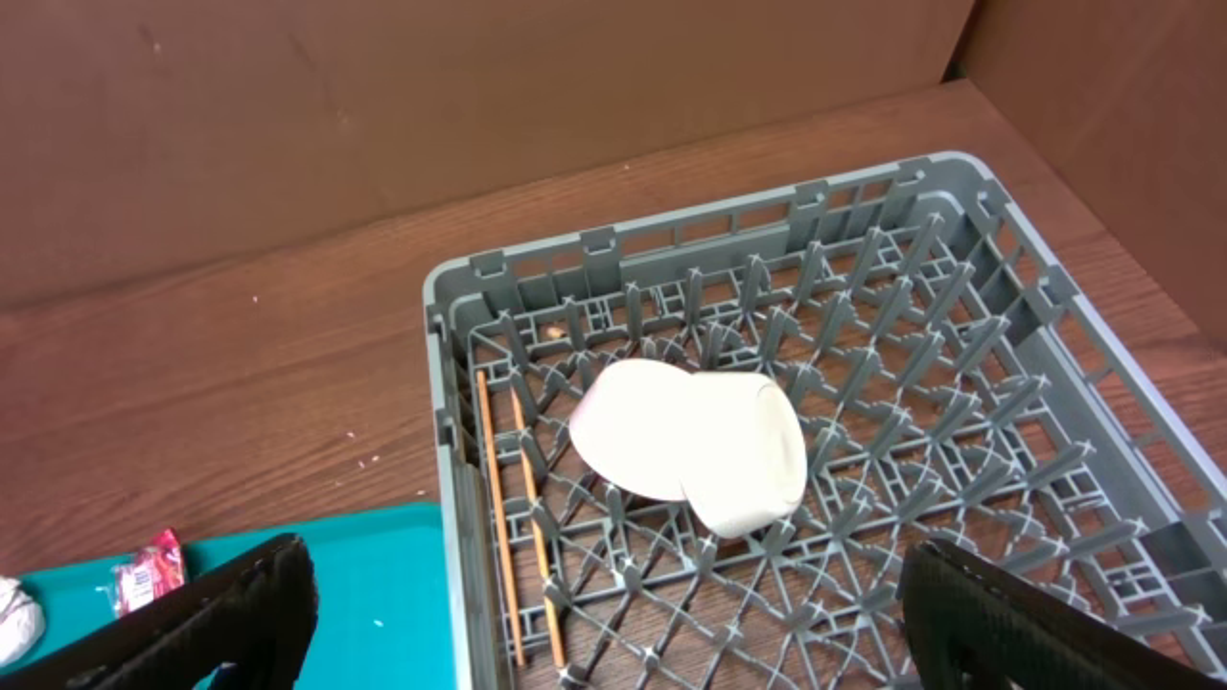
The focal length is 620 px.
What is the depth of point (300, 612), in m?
0.091
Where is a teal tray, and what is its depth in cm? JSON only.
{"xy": [380, 643], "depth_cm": 46.3}
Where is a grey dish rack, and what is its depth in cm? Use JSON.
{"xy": [871, 284], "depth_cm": 58.3}
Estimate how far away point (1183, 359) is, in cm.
52.7
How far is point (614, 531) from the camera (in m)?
0.483
